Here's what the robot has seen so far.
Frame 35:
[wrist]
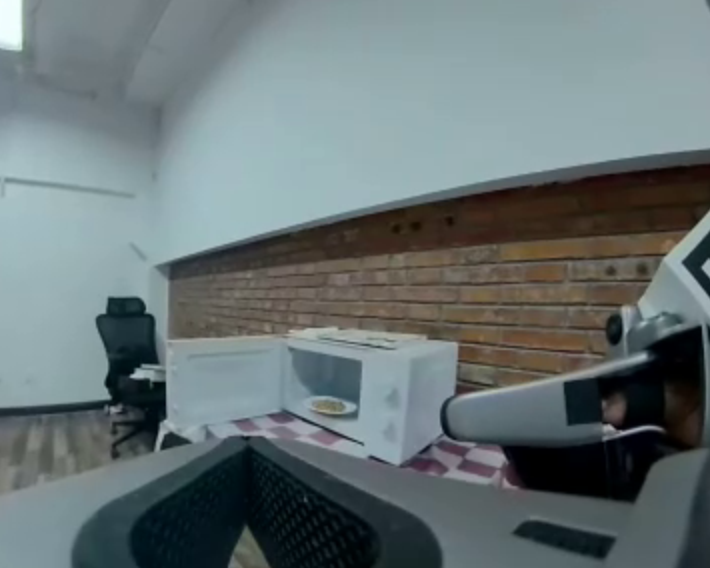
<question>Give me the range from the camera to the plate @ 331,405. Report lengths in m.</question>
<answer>Looks like 0.84m.</answer>
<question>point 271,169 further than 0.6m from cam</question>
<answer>Yep</answer>
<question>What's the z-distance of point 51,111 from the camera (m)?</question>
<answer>Roughly 1.60m.</answer>
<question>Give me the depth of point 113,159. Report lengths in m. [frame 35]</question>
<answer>Point 113,159 sits about 2.13m away.</answer>
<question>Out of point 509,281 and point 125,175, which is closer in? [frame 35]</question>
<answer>Point 509,281, it seems.</answer>
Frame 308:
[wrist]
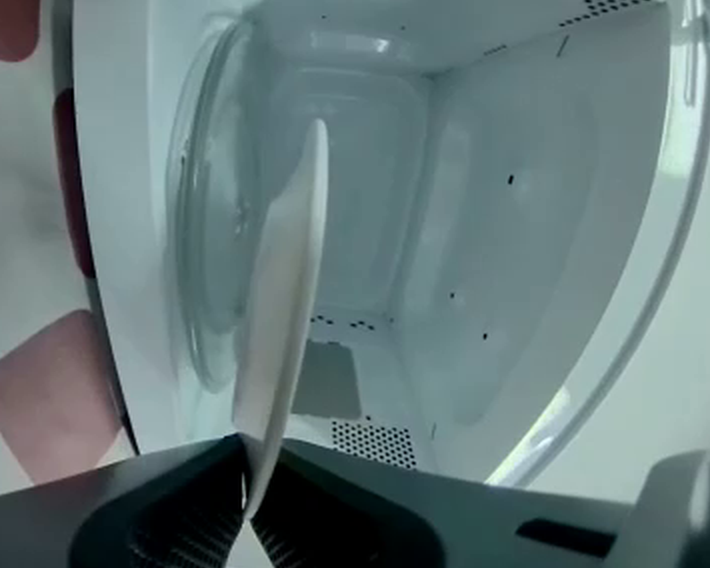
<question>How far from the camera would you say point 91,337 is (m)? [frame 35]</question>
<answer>Looks like 1.93m.</answer>
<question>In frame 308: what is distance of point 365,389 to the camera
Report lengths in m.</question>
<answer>Point 365,389 sits about 0.27m away.</answer>
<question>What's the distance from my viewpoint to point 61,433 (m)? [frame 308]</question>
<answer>I'd estimate 0.08m.</answer>
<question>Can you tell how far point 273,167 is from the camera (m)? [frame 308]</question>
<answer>The depth is 0.28m.</answer>
